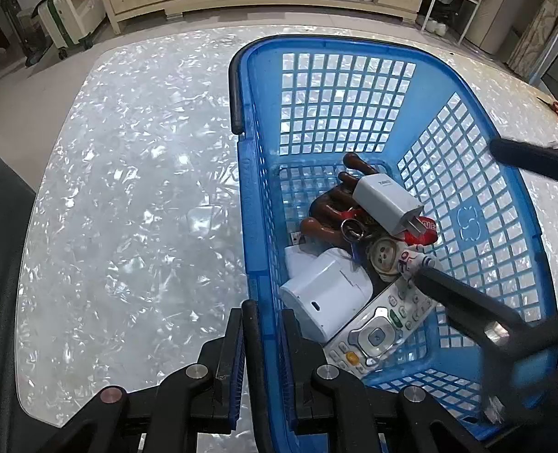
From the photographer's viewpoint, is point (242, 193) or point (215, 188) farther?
point (215, 188)

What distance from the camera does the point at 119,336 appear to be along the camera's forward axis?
0.689 feet

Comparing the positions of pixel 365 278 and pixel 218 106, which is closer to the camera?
pixel 365 278

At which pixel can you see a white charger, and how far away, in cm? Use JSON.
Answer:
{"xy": [384, 202], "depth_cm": 19.2}

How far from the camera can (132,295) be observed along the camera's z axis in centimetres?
22.5

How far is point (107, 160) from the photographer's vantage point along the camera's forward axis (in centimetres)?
28.0

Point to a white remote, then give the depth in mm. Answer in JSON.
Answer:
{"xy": [382, 331], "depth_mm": 195}

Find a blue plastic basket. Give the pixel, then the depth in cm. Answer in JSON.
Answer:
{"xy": [344, 92], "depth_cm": 21.5}

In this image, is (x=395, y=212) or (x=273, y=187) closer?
(x=395, y=212)

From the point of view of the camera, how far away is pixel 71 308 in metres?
0.215

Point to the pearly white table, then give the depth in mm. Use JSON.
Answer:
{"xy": [133, 193], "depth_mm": 264}

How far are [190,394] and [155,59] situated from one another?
45.9 centimetres

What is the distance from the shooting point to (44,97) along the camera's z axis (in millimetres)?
978

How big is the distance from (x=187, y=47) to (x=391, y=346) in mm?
478

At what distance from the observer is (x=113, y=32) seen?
1.153 meters

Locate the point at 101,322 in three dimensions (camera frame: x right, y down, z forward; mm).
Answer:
(-164, 87, 213)

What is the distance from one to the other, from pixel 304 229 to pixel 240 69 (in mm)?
131

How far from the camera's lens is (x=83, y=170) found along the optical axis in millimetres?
275

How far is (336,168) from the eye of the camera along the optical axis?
0.280 metres

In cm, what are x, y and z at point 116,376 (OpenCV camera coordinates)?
(-14.6, 13.4, 19.5)

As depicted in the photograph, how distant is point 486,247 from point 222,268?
0.217m
